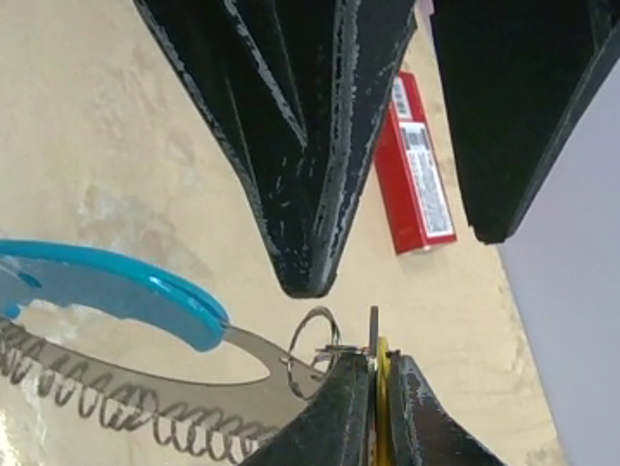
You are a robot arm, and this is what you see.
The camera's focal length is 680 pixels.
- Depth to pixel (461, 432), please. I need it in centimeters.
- 9.5 cm
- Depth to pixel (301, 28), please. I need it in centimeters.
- 12.7 cm
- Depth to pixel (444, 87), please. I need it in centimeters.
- 19.4 cm
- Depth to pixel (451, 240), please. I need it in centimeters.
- 68.1 cm
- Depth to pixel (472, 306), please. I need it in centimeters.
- 73.2 cm
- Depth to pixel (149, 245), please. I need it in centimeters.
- 55.0 cm
